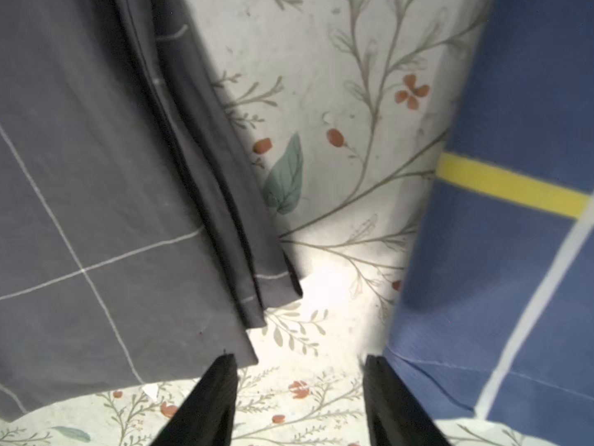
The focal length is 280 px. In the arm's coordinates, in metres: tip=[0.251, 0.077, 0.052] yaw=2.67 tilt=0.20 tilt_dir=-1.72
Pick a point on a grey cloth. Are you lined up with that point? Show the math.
Grey cloth: at (105, 265)
Where the gripper would land: (312, 296)
Error right in the image ≈ -0.094 m
Error up in the image ≈ 0.018 m
Image right, in the arm's axes = (cos(yaw), sin(yaw)) = (cos(2.67), sin(2.67)) = (-0.891, 0.454)
Image up, in the arm's axes = (-sin(yaw), cos(yaw)) = (-0.454, -0.891)
Move = error right × image right + error up × image up = -0.094 × (-0.891, 0.454) + 0.018 × (-0.454, -0.891) = (0.076, -0.059) m
Goal = tip + move = (0.251, 0.077) + (0.076, -0.059) = (0.327, 0.018) m
Distance to move = √(0.076² + (-0.059)²) = 0.096 m
Lined up (within 0.02 m)? 0.096 ≥ 0.02, so no
